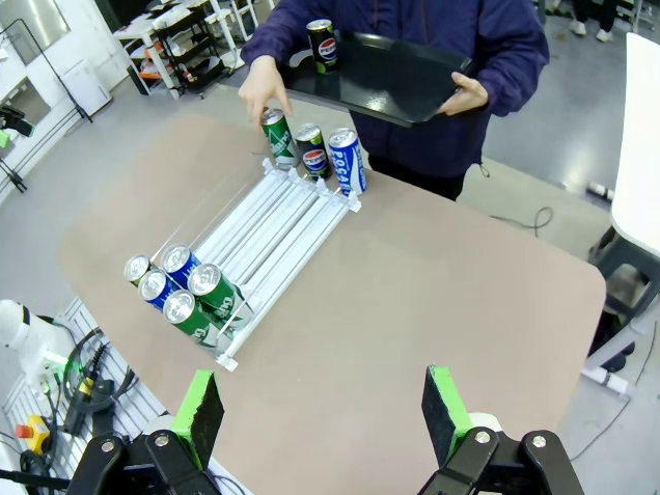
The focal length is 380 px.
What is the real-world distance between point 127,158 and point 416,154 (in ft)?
8.401

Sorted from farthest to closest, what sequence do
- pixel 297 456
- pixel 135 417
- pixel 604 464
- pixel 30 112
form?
pixel 30 112
pixel 604 464
pixel 135 417
pixel 297 456

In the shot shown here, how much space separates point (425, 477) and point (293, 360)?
266 mm

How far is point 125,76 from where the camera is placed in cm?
359.9

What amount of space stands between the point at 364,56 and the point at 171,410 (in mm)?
719

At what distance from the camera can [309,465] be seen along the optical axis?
46.9cm

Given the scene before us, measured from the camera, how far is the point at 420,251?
24.54 inches

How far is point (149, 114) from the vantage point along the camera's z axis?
9.460 ft

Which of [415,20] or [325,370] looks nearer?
[325,370]

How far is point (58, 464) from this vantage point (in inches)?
25.67

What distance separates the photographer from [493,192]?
1754 millimetres

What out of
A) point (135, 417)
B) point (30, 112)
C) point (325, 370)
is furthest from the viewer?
point (30, 112)

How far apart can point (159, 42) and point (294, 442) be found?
10.280 feet

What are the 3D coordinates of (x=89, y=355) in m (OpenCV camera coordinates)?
(-0.627, 0.277, 0.814)

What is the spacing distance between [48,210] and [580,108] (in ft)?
13.534

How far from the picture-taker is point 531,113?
6.632 feet

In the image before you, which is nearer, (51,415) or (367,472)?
(367,472)

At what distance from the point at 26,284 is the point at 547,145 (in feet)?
11.872

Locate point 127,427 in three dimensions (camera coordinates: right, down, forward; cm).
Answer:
(-45.9, 40.1, 69.5)

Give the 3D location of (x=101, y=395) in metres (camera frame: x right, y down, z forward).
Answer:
(-0.543, 0.348, 0.728)

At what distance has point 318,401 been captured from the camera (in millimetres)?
521

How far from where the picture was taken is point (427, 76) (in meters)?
0.573

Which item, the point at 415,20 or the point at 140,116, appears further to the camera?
the point at 140,116
